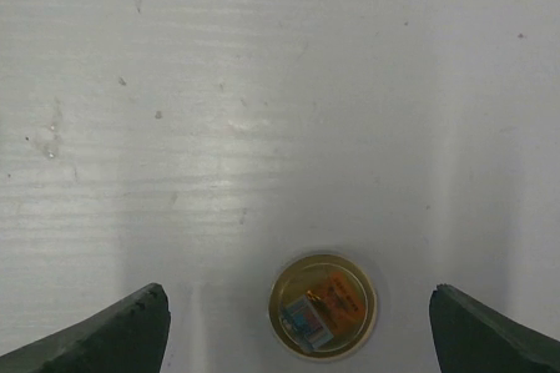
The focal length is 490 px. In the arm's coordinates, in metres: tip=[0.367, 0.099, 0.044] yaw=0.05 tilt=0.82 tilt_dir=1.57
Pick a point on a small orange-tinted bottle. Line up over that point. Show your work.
Small orange-tinted bottle: pixel (324, 306)
Going straight down, the gripper lands at: (298, 288)
Offset right in the picture ~ 0.009 m
Offset up in the picture ~ -0.006 m
Picture right, in the arm's axes = (cos(yaw), sin(yaw)) = (cos(0.05), sin(0.05)) = (0.999, 0.050)
Picture up, in the arm's axes = (-sin(yaw), cos(yaw)) = (-0.050, 0.999)
Move = offset right * picture right + offset up * picture up = 0.009 * (0.999, 0.050) + (-0.006) * (-0.050, 0.999) = (0.009, -0.006) m
New position = tip + move = (0.367, 0.099) + (0.009, -0.006) = (0.376, 0.093) m
Distance to move = sqrt(0.009**2 + (-0.006)**2) = 0.011 m
Lined up to begin with (within 0.02 m)? 0.011 < 0.02, so yes
